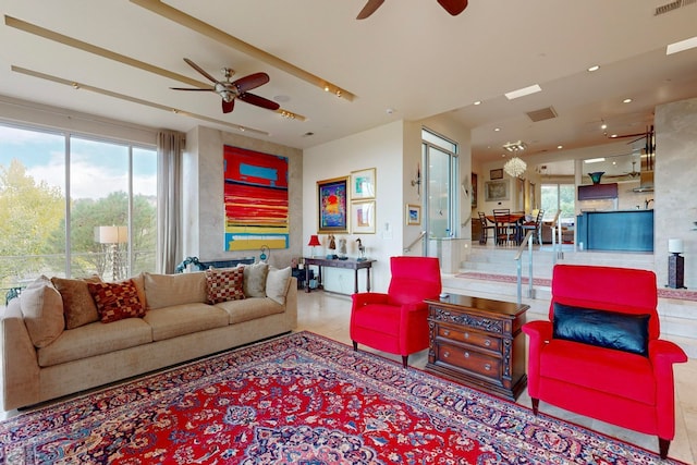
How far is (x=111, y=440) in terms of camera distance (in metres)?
2.06

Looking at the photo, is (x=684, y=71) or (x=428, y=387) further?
(x=684, y=71)

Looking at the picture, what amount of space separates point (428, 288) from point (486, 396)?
125 cm

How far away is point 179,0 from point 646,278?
14.3 feet

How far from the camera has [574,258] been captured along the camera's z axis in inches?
240

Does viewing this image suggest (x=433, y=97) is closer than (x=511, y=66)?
No

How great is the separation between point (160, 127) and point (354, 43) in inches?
174

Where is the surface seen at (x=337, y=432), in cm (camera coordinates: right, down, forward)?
(-8, 133, 213)

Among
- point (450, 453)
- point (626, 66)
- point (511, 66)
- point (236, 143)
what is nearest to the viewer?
point (450, 453)

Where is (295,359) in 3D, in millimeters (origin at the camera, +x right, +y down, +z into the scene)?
(-543, 1309, 3307)

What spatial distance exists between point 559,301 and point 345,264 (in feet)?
11.8

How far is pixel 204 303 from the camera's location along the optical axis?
3.87 metres

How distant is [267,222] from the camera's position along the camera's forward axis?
22.6 ft

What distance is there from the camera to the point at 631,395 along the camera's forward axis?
195 centimetres

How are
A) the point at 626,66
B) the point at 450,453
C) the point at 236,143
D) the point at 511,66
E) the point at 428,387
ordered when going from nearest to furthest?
the point at 450,453
the point at 428,387
the point at 511,66
the point at 626,66
the point at 236,143

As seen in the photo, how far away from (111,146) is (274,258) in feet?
11.7

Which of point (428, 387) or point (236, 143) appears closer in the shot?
point (428, 387)

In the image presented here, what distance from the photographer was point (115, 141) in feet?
18.5

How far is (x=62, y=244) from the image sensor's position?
199 inches

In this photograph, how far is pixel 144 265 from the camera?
19.3ft

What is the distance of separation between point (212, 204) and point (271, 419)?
459cm

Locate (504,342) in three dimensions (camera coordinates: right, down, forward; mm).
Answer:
(1252, 881, 2578)

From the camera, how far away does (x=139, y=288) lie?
3.44 m
